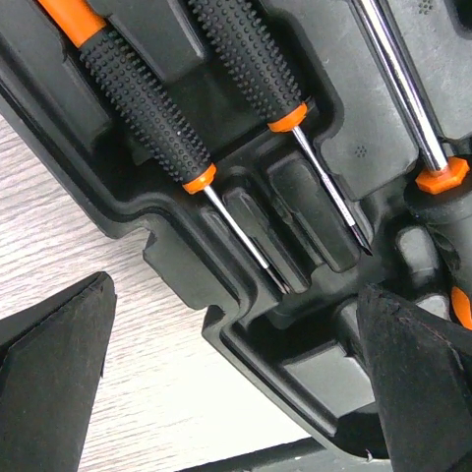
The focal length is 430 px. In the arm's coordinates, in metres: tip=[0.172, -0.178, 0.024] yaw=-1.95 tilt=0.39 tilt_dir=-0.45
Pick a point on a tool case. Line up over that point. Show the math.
Tool case: pixel (285, 336)
Where the gripper would land: (234, 289)
Gap right in the image ≈ 0.019 m
Gap up in the image ≈ -0.020 m
Image right, in the arm's axes = (cos(yaw), sin(yaw)) = (cos(-1.95), sin(-1.95)) = (-0.370, -0.929)
Image up, in the arm's axes = (-sin(yaw), cos(yaw)) = (0.929, -0.370)
Move = gap right · image right + gap up · image up = 0.019 · (-0.370, -0.929) + (-0.020) · (0.929, -0.370) = (-0.026, -0.010) m
Target = tip + move = (0.172, -0.178) + (-0.026, -0.010) = (0.146, -0.188) m
Length of the move = √((-0.026)² + (-0.010)²) = 0.028 m
Lined up before moving (within 0.02 m)? 0.028 ≥ 0.02, so no
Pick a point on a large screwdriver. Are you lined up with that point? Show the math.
Large screwdriver: pixel (132, 88)
Where the gripper would land: (234, 289)
Gap right in the image ≈ -0.025 m
Gap up in the image ≈ 0.070 m
Image right, in the arm's axes = (cos(yaw), sin(yaw)) = (cos(-1.95), sin(-1.95)) = (-0.370, -0.929)
Image up, in the arm's axes = (-sin(yaw), cos(yaw)) = (0.929, -0.370)
Move = gap right · image right + gap up · image up = -0.025 · (-0.370, -0.929) + 0.070 · (0.929, -0.370) = (0.074, -0.003) m
Target = tip + move = (0.172, -0.178) + (0.074, -0.003) = (0.246, -0.181) m
Length of the move = √(0.074² + (-0.003)²) = 0.074 m
Lined up (within 0.02 m)? 0.074 ≥ 0.02, so no
